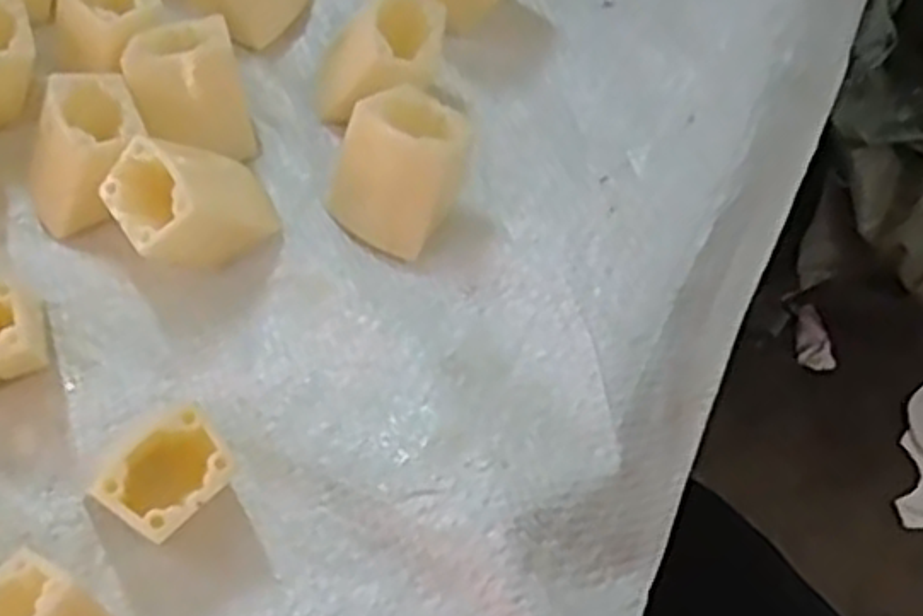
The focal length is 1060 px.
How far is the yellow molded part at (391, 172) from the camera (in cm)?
33.9
